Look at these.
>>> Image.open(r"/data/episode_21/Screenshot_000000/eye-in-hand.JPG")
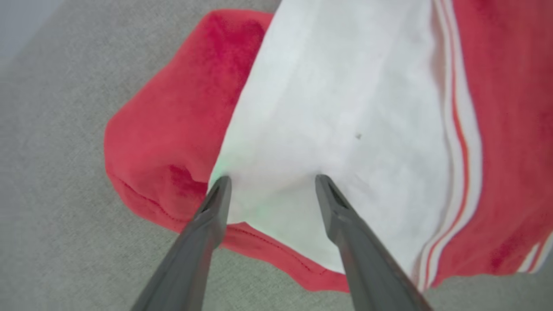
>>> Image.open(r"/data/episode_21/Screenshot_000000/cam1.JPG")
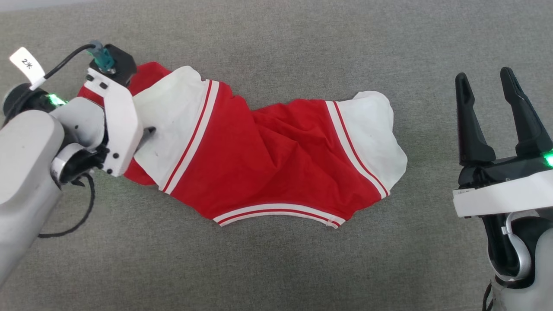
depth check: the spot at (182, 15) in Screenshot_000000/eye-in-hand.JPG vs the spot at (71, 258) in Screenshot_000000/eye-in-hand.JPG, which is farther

The spot at (71, 258) in Screenshot_000000/eye-in-hand.JPG.

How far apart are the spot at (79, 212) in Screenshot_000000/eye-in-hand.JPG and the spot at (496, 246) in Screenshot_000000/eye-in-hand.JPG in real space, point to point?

29.2cm.

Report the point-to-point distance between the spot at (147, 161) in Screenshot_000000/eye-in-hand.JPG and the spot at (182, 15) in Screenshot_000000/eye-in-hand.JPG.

10.2cm.

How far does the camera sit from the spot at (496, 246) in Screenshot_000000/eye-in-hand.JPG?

12.1cm.

